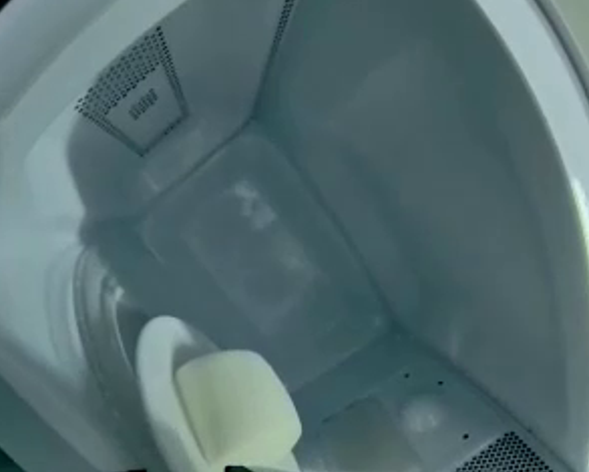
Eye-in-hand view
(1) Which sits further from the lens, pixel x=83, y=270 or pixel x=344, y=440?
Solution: pixel x=344, y=440
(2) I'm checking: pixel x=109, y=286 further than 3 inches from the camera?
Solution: yes
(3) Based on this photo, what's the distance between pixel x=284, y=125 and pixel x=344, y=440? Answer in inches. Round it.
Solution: 11
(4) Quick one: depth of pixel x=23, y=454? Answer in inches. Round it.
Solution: 2
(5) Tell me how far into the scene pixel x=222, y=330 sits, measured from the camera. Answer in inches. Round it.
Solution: 13
